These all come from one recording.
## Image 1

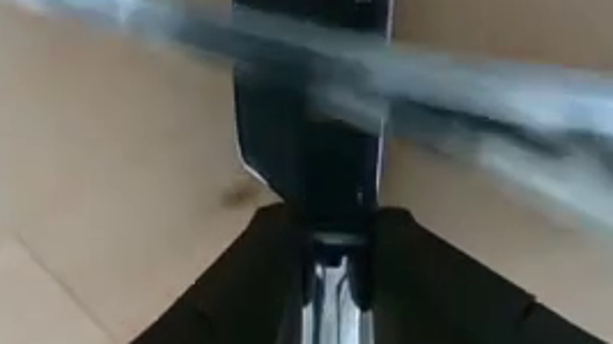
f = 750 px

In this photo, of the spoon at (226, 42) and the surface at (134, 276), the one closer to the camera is the spoon at (226, 42).
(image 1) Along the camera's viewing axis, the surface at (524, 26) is 9.6cm out.
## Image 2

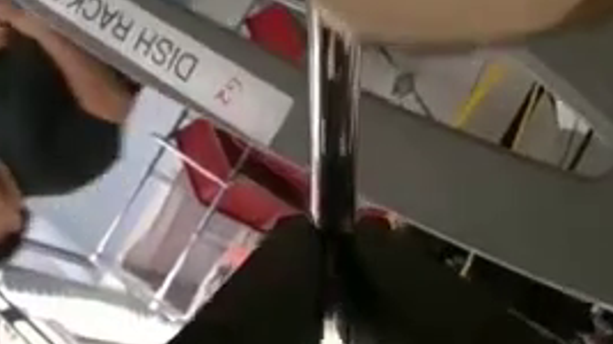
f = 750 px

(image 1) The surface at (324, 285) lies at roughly 10.6cm from the camera.
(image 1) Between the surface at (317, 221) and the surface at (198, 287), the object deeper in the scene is the surface at (317, 221).
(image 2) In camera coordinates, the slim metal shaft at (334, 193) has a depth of 9.9cm.
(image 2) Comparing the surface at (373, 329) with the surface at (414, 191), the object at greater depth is the surface at (414, 191).
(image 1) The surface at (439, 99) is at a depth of 9.6cm.
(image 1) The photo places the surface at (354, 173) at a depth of 10.1cm.
